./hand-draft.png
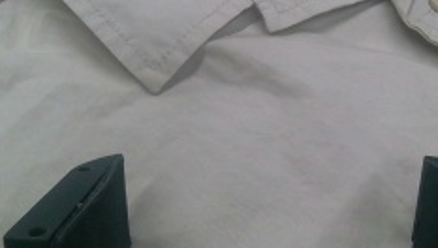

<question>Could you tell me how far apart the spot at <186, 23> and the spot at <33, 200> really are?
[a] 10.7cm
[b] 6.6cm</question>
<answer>b</answer>
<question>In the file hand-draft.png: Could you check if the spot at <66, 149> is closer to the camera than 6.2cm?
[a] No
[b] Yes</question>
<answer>a</answer>
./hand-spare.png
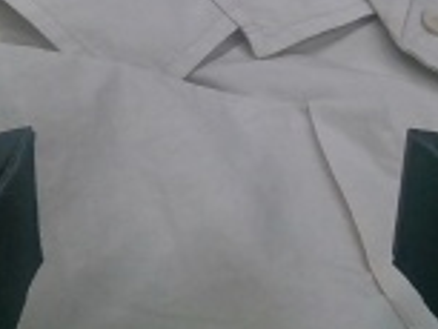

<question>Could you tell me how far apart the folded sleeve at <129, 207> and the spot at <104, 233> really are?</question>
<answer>0.9cm</answer>
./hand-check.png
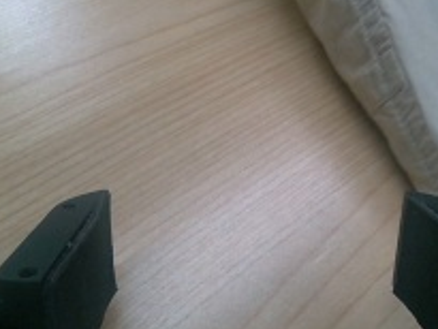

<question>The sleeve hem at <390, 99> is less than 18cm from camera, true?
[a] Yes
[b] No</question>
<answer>a</answer>
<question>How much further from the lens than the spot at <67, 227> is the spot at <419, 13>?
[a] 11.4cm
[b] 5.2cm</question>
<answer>b</answer>
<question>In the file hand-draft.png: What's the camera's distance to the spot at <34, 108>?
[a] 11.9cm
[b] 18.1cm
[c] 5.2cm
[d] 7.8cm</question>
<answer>a</answer>
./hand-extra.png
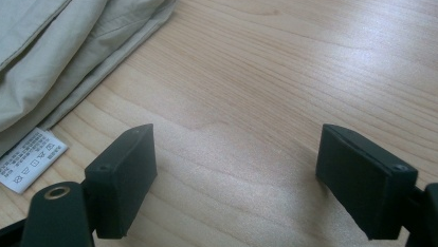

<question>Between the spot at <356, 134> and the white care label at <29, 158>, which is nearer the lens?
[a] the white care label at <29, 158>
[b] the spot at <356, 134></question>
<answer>b</answer>
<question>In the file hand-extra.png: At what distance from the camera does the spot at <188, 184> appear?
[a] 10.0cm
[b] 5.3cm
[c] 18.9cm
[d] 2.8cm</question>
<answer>a</answer>
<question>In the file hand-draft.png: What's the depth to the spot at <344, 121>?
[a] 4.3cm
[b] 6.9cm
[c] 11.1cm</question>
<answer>c</answer>
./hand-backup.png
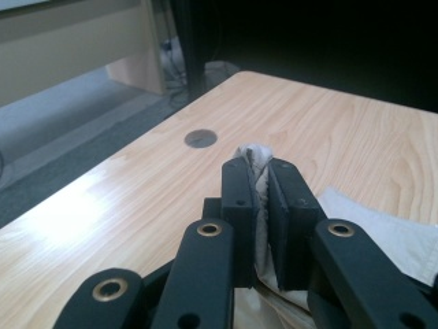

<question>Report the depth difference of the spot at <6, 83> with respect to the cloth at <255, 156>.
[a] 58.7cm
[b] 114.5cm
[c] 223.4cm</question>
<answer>b</answer>
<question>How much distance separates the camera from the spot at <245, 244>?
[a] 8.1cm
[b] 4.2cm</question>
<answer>a</answer>
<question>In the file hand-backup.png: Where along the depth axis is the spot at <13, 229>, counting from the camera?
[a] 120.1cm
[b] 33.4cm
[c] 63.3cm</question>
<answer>b</answer>
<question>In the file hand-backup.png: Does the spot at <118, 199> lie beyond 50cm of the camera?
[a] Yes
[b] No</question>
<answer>b</answer>
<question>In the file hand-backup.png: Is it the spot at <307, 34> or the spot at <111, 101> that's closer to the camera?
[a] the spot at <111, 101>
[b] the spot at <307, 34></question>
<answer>b</answer>
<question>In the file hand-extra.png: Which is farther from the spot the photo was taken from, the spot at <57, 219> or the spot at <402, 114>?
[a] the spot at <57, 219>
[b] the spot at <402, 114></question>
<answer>b</answer>
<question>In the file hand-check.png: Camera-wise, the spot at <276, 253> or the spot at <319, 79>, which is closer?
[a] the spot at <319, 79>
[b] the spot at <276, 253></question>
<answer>b</answer>
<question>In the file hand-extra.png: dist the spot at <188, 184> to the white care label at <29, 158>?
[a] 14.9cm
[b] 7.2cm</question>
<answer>b</answer>
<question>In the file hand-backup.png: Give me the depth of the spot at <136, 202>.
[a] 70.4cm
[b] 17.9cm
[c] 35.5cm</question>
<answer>c</answer>
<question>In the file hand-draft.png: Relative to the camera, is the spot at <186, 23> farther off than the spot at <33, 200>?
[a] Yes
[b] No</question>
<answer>a</answer>
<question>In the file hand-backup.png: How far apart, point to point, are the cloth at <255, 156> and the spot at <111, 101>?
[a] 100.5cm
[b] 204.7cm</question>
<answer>b</answer>
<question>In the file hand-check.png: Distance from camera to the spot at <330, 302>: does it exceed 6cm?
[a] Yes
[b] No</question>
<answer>a</answer>
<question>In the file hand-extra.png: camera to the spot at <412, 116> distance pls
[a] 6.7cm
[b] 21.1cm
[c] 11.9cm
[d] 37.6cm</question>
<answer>c</answer>
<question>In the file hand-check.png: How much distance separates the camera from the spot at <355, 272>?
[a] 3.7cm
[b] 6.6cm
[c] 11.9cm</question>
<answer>c</answer>
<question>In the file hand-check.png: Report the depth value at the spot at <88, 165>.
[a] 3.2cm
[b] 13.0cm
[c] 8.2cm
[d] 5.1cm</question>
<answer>b</answer>
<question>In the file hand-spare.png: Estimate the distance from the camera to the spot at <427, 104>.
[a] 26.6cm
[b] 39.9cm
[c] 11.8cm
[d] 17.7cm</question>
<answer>d</answer>
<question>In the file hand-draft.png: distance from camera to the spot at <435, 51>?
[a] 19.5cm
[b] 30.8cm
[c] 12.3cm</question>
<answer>c</answer>
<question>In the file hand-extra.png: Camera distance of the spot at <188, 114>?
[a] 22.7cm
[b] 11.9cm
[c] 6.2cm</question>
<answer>b</answer>
